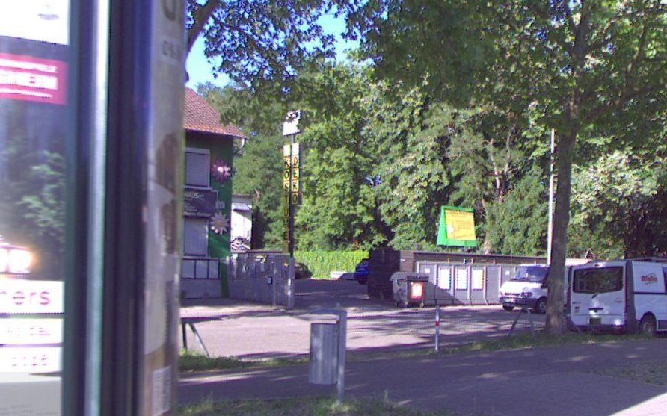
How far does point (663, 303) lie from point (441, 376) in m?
10.4

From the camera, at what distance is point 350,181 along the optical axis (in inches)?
2012

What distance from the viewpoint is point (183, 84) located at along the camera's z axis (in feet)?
12.6

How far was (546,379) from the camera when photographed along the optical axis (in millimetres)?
9401

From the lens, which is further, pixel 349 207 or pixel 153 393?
pixel 349 207

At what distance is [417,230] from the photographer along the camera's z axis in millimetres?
49140

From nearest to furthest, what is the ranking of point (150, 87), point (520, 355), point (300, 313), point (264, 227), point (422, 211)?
1. point (150, 87)
2. point (520, 355)
3. point (300, 313)
4. point (422, 211)
5. point (264, 227)

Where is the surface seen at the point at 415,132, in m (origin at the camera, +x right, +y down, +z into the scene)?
(5.21, -4.52, 47.39)

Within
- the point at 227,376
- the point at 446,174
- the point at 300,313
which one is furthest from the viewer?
the point at 446,174

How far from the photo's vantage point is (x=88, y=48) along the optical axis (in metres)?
3.00

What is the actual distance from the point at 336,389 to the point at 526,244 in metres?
33.9

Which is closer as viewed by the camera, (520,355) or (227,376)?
(227,376)

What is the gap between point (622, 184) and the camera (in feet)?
118

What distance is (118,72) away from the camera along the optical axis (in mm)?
3070

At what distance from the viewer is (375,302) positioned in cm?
3105

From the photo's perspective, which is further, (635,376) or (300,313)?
(300,313)

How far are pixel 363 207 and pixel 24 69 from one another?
160 feet

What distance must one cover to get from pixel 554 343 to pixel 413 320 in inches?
340

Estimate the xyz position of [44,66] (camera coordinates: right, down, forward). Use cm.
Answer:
(-112, -53, 296)

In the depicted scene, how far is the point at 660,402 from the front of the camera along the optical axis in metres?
8.07

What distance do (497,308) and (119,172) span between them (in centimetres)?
2812

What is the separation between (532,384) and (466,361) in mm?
2435

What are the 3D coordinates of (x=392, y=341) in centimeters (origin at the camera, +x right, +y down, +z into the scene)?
(136, 293, 1664)
